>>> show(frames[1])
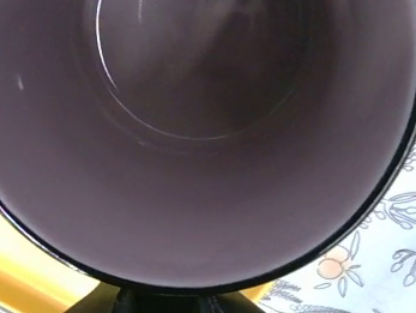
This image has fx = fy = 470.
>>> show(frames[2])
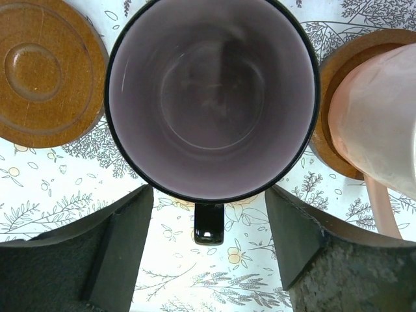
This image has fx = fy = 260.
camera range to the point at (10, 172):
8.2 inches.
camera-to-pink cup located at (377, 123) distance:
4.9 inches.
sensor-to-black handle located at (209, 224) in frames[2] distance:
5.0 inches.
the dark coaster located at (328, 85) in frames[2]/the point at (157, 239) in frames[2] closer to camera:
The dark coaster located at (328, 85) in frames[2].
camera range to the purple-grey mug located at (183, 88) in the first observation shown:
5.4 inches.
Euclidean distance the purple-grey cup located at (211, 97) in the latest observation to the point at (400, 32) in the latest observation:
5.4 inches.
